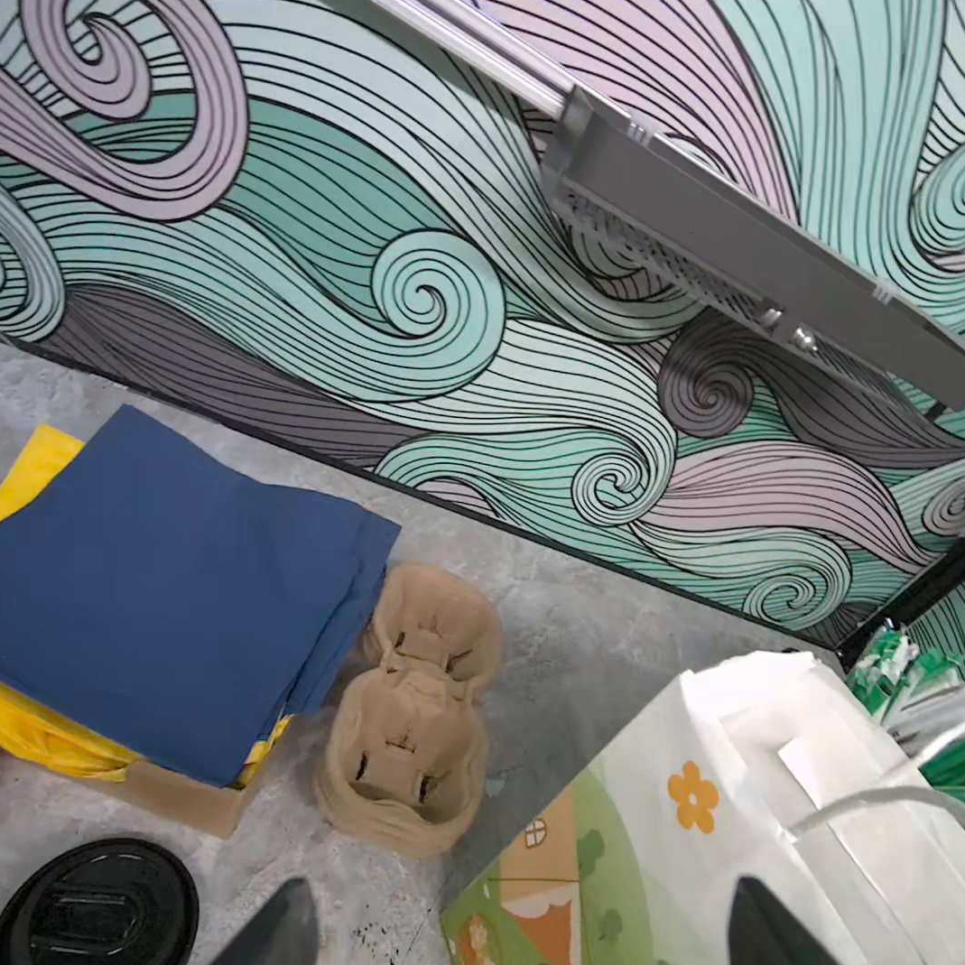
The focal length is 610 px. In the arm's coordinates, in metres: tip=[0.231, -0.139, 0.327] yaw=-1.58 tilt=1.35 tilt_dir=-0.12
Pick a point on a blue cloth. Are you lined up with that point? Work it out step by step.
Blue cloth: at (166, 599)
Going straight down, the gripper lands: below the image
Gap right in the image ~ -0.125 m
Gap up in the image ~ 0.253 m
Image right, in the arm's axes = (cos(yaw), sin(yaw)) = (cos(-1.58), sin(-1.58)) = (-0.009, -1.000)
Image up, in the arm's axes = (-sin(yaw), cos(yaw)) = (1.000, -0.009)
Move = gap right * image right + gap up * image up = -0.125 * (-0.009, -1.000) + 0.253 * (1.000, -0.009) = (0.254, 0.123) m
New position = tip + move = (0.231, -0.139) + (0.254, 0.123) = (0.485, -0.016) m
Distance to move = sqrt(0.254**2 + 0.123**2) = 0.282 m
Lined up (within 0.02 m)? 0.282 >= 0.02, so no
